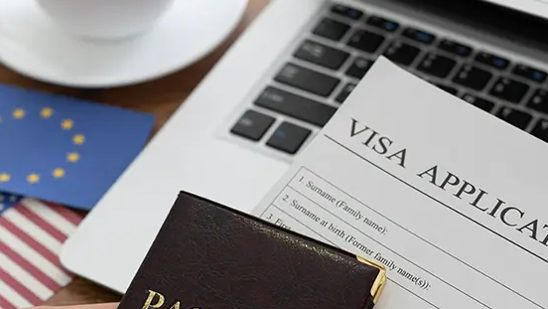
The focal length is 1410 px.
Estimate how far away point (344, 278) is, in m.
0.57
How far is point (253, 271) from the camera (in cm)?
57.9
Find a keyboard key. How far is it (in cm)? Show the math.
Location: (295, 106)
Edge pixels: (258, 96), (332, 116)
Apparent size = √((332 − 258)² + (116 − 96)²) = 77 px
Real size ≈ 3.8 cm
Depth = focal length × real size / apparent size = 1410 × 3.8 / 77 = 69.6 cm
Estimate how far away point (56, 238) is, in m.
0.70
